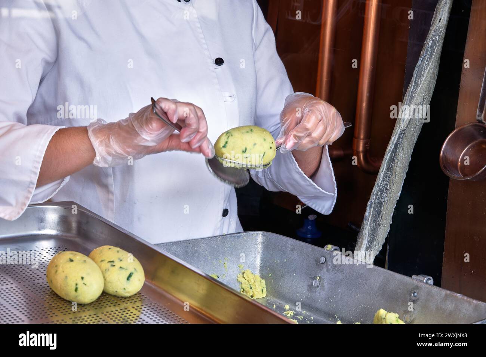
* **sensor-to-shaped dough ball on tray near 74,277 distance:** 970 millimeters
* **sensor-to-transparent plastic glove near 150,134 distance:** 1099 millimeters
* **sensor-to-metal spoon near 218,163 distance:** 1201 millimeters
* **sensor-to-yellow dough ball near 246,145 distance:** 1197 millimeters
